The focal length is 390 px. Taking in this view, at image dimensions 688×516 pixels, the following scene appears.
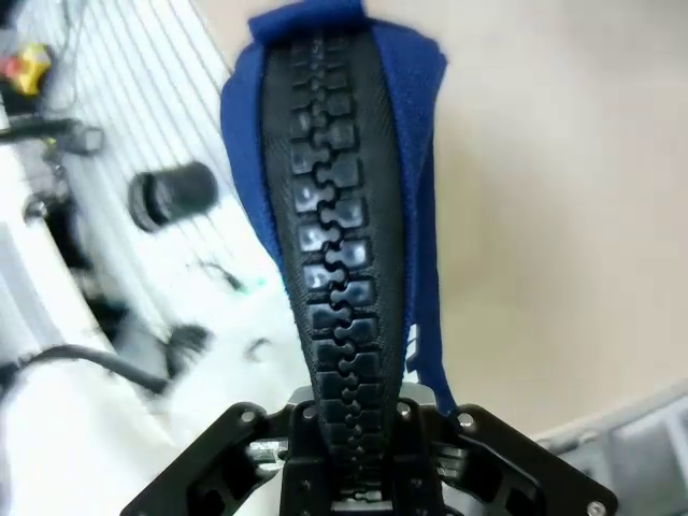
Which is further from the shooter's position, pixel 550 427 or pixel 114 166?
pixel 114 166

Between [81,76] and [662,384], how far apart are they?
0.95 metres

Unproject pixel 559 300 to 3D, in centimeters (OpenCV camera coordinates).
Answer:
(17.7, 2.7, 28.6)

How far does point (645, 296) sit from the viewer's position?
0.844 ft

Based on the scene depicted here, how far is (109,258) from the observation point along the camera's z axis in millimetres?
640

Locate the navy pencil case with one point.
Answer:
[344,215]

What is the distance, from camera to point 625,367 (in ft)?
0.93

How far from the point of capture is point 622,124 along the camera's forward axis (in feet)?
0.73

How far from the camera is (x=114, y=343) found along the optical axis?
666mm

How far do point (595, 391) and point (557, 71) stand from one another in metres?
0.28

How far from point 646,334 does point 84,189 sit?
2.791 feet

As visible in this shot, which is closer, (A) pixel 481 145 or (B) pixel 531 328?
(A) pixel 481 145

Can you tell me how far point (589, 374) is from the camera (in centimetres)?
29.7

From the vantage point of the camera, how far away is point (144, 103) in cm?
51.3

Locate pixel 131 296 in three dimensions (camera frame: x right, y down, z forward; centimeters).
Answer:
(-39.3, 5.3, 65.1)

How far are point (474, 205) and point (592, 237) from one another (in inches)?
3.90

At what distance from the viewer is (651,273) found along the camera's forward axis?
249mm

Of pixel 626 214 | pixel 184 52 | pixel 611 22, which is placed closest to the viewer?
pixel 611 22
